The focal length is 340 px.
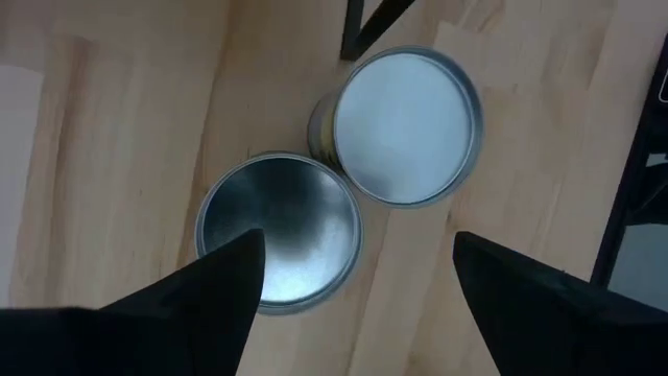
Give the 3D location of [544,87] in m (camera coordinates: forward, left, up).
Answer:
(0.262, -0.163, 0.081)

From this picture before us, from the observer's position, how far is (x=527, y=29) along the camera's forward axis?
253 millimetres

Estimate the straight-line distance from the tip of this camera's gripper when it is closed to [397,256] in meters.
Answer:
0.152

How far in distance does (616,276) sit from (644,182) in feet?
0.280

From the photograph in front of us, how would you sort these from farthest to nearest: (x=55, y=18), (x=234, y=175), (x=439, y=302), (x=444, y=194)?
(x=439, y=302)
(x=55, y=18)
(x=444, y=194)
(x=234, y=175)

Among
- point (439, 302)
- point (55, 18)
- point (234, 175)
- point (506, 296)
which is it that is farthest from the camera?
point (439, 302)

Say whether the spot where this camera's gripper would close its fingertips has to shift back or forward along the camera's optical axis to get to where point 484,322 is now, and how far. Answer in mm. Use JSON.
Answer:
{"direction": "back", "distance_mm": 19}

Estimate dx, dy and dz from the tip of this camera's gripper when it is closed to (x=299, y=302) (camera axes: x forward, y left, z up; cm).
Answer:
(3.9, 2.6, -3.0)

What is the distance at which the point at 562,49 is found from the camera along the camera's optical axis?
0.261 metres

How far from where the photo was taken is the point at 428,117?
5.78 inches

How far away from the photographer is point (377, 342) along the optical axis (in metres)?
0.259

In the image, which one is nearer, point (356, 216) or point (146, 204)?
point (356, 216)

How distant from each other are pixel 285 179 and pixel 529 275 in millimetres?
93

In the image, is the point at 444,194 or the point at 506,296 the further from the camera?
the point at 444,194

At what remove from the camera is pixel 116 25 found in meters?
0.201

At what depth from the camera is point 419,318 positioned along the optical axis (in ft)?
0.867

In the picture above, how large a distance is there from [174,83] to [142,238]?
0.102 metres

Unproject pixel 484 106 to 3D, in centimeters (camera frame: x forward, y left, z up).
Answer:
(25.4, -11.2, 6.4)

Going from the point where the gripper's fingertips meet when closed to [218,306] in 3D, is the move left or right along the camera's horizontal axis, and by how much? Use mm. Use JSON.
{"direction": "left", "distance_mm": 35}

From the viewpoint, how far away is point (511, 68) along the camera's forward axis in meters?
0.254

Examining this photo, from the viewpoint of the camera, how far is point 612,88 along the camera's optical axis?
0.900 feet

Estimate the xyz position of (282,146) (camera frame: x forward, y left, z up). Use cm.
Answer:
(22.8, 3.6, 3.0)

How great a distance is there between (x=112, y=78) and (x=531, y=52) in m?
0.293

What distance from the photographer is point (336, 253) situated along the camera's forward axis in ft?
0.487

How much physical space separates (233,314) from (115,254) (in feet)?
0.593

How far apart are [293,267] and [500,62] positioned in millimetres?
220

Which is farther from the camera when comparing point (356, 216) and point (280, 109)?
point (280, 109)
